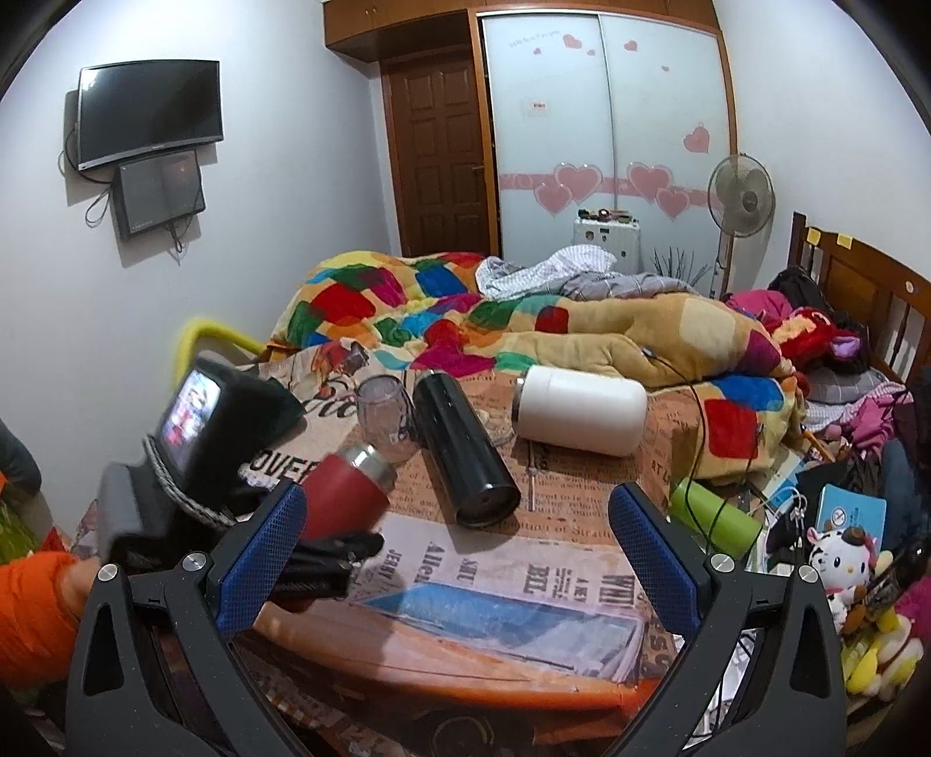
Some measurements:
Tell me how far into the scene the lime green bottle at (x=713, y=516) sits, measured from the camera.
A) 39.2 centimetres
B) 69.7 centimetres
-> A) 39.2 centimetres
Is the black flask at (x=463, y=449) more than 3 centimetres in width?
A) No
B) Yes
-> B) Yes
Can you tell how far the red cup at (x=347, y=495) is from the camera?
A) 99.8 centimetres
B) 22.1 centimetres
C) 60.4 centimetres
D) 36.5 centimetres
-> B) 22.1 centimetres
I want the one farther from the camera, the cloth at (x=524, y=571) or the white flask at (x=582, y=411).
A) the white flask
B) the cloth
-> A) the white flask
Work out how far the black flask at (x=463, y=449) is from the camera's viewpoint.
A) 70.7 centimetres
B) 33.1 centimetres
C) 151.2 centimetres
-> B) 33.1 centimetres
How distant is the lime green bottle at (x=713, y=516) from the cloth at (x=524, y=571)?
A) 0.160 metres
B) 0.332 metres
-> B) 0.332 metres
